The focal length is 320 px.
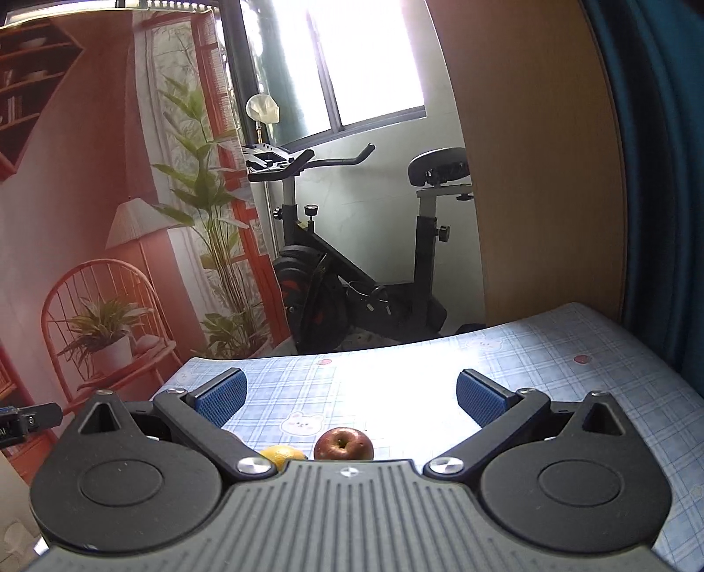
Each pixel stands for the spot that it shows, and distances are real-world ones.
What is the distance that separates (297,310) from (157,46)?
1244mm

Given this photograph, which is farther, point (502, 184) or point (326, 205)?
point (326, 205)

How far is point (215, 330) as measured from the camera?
1087 millimetres

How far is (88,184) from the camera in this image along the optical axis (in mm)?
688

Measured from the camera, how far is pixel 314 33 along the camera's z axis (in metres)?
1.303

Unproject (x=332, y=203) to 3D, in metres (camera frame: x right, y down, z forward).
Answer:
(-0.078, -0.400, 1.495)

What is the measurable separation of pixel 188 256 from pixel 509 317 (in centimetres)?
96.0

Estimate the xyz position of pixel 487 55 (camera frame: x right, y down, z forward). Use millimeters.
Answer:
(258, -438, 458)

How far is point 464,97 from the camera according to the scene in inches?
20.49

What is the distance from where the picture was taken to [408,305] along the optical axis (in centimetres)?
114.9

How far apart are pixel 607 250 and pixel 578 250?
64mm

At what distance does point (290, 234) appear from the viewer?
4.333 ft

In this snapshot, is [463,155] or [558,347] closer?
[558,347]

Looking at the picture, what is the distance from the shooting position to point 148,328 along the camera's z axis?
882 mm

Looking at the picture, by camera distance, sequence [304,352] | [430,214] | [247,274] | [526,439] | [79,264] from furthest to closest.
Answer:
[304,352] > [247,274] > [430,214] > [79,264] > [526,439]

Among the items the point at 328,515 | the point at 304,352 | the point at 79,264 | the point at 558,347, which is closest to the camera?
the point at 328,515

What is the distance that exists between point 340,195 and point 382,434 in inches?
48.46

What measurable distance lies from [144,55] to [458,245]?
1409 mm

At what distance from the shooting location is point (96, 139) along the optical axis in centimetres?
68.1

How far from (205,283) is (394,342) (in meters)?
0.814

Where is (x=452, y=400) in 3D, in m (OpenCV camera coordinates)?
(0.141, 0.150, 0.414)

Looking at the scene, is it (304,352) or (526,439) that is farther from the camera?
(304,352)

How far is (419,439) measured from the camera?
366 millimetres
